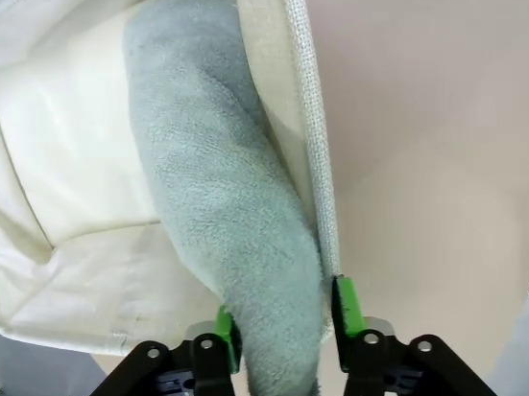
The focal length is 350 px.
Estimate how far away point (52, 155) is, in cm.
25.2
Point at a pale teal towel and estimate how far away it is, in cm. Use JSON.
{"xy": [224, 213], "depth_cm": 13.4}
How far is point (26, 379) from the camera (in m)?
2.074
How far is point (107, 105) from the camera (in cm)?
23.5
